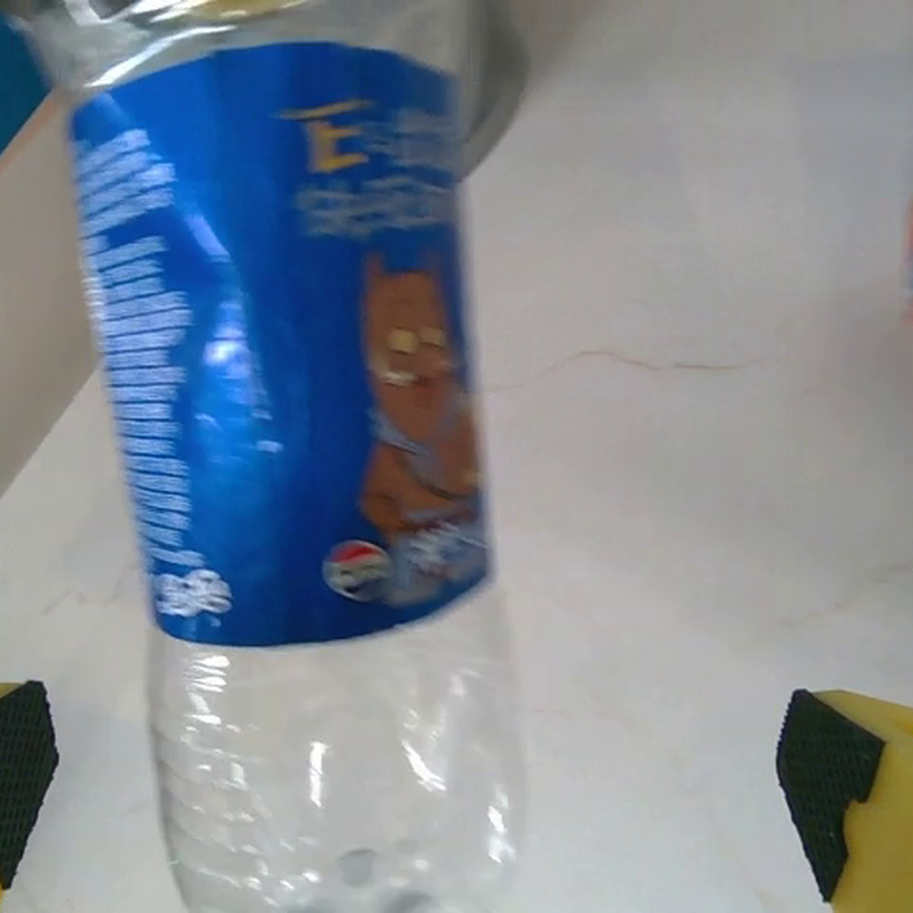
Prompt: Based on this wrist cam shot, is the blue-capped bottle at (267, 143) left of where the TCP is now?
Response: yes

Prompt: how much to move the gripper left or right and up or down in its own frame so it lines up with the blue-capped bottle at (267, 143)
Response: left by 18 millimetres, then up by 66 millimetres

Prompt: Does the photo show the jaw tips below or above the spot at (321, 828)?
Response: above

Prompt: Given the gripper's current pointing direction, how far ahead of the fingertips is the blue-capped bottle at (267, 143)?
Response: 29 millimetres

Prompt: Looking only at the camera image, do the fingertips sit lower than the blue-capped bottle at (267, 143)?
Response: yes

